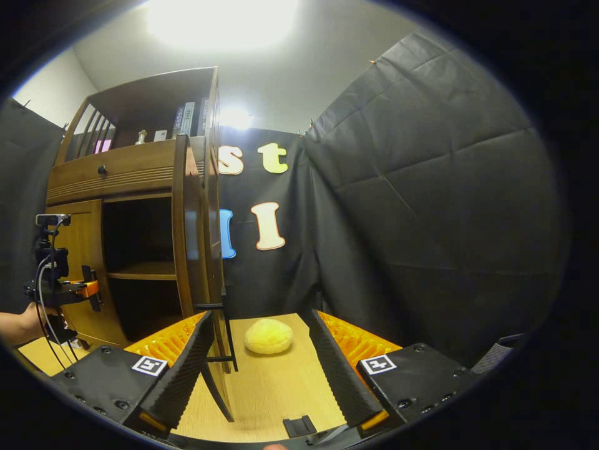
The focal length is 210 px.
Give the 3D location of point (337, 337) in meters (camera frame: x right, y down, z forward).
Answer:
(0.026, 0.075, 0.102)

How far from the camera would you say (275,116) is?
4.809 ft

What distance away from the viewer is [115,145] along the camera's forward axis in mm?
582

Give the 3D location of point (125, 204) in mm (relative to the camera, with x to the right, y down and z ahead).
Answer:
(-459, -69, 383)

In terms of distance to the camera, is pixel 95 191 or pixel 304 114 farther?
pixel 304 114

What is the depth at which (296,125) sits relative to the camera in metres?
1.548

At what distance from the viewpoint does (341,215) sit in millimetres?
1037

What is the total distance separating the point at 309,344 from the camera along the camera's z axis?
0.636m

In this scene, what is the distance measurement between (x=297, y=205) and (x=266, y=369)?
3.654 feet

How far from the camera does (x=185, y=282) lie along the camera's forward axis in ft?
0.500

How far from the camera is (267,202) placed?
1292mm

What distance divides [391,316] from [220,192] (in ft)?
4.008

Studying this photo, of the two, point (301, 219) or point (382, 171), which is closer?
point (382, 171)

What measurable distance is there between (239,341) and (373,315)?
1.967ft

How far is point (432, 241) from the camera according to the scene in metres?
0.543

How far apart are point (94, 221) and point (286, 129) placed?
160.1 cm

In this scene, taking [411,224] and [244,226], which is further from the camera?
[244,226]
